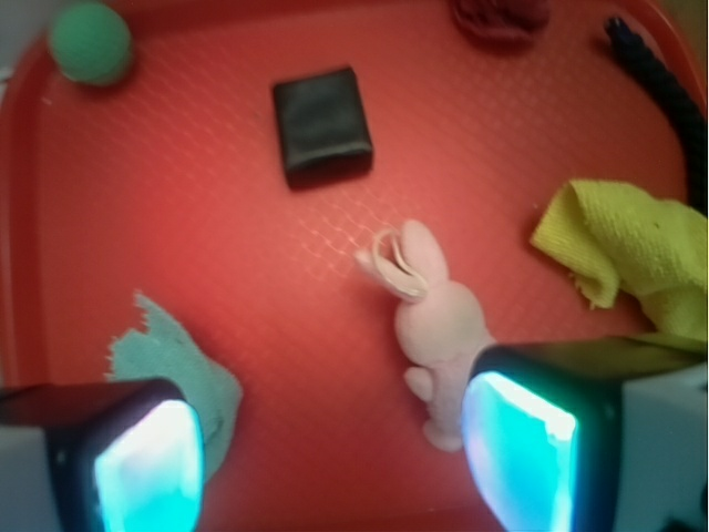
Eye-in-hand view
How far does the camera sit from the black box? No need to be exact.
Answer: About 6 in.
Is the black box small enough across to fit a 4 in opening? Yes or no?
Answer: Yes.
